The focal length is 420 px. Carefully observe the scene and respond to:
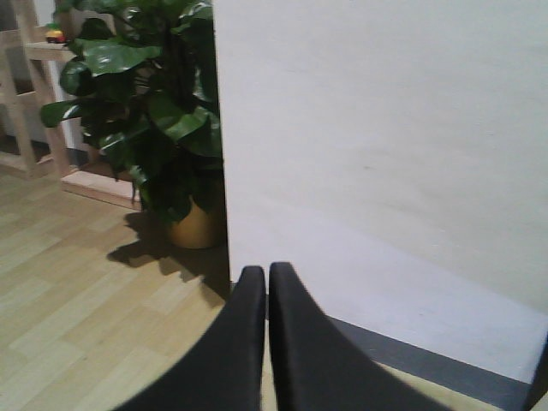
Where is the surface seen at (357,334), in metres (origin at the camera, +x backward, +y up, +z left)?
(-1.311, -0.450, -0.281)

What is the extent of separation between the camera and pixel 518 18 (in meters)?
0.807

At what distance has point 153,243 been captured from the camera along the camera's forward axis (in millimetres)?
1919

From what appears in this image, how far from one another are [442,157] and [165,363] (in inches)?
38.80

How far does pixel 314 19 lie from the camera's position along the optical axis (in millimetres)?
991

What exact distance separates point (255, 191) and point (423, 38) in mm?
618

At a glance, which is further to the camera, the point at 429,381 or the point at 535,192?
the point at 429,381

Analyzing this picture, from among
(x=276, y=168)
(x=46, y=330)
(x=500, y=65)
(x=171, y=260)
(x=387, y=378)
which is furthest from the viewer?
(x=171, y=260)

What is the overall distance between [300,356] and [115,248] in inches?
76.66

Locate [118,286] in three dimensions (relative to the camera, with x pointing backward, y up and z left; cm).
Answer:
(-164.5, -38.1, 56.8)

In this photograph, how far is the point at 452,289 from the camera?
1.092 meters

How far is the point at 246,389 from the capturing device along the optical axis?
6.3 centimetres

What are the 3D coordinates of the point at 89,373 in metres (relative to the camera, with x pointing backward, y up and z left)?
(-1.267, -0.551, 0.522)

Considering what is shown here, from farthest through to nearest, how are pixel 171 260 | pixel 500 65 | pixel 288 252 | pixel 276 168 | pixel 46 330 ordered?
pixel 171 260, pixel 46 330, pixel 288 252, pixel 276 168, pixel 500 65

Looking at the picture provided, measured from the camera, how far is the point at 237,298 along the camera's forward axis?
0.097 m

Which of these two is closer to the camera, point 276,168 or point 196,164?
point 276,168

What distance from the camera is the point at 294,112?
1.109 metres

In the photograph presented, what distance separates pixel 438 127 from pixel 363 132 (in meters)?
0.171

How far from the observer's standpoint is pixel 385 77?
3.162ft

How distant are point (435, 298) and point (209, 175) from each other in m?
0.896

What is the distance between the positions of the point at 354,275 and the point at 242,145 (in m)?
0.493

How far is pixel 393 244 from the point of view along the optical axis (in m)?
1.122
